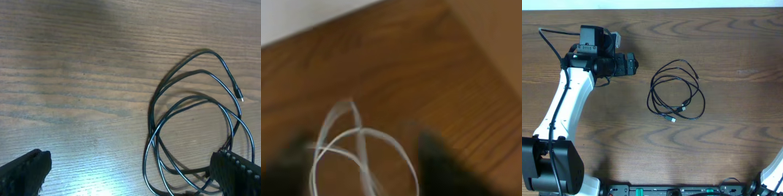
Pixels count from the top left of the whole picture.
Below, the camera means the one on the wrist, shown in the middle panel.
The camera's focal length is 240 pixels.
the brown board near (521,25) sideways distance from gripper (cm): right: 22
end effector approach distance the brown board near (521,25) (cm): 25
